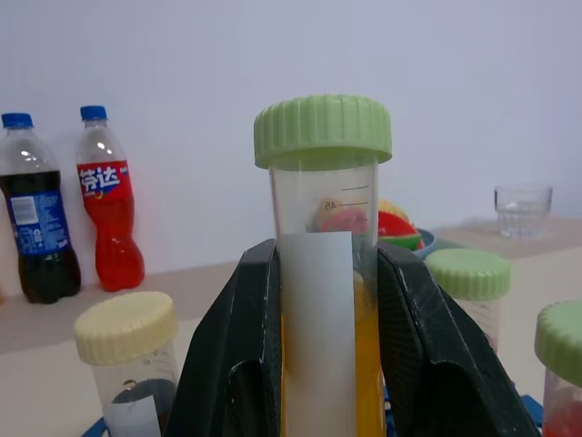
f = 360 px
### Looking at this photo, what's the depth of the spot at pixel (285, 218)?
approximately 8.4 cm

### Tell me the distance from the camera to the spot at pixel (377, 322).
approximately 8.6 cm

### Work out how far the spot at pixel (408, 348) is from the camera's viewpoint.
approximately 6.4 cm

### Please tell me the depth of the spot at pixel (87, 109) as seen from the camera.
approximately 46.1 cm

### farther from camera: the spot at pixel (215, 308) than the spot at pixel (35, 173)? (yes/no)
no

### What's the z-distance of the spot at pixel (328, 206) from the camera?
approximately 8.0 cm

